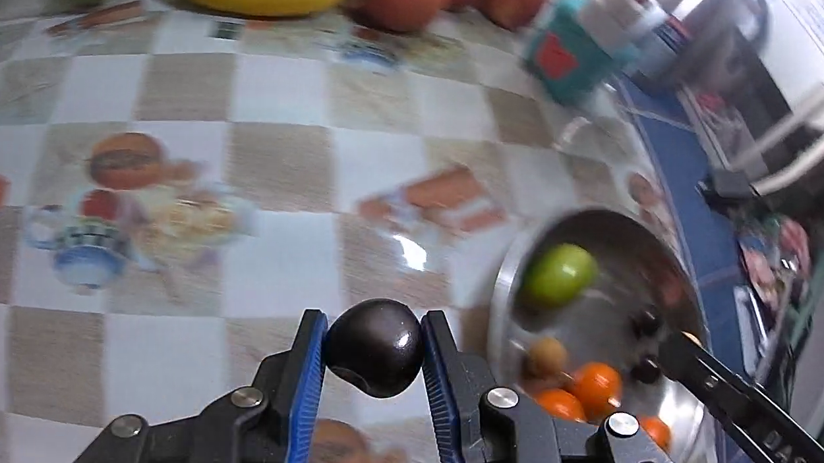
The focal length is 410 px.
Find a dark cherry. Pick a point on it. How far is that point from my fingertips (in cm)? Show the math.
Where the fingertips would meet: pixel (367, 320), depth: about 13.1 cm
Dark cherry: pixel (374, 347), depth: about 10.4 cm
Forward = object depth - fingertip depth = 10.4 - 13.1 = -2.7 cm
Right of the fingertips: about 0.2 cm
Down from the fingertips: about 0.1 cm
Distance = sqrt(forward^2 + right^2 + down^2) = sqrt((-2.7)^2 + 0.2^2 + 0.1^2) = 2.7 cm
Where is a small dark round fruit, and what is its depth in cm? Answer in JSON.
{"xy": [645, 371], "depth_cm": 23.8}
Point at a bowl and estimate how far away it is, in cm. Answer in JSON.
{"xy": [638, 275], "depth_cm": 28.6}
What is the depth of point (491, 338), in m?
0.201
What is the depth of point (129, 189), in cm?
20.9
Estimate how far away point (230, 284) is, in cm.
20.6
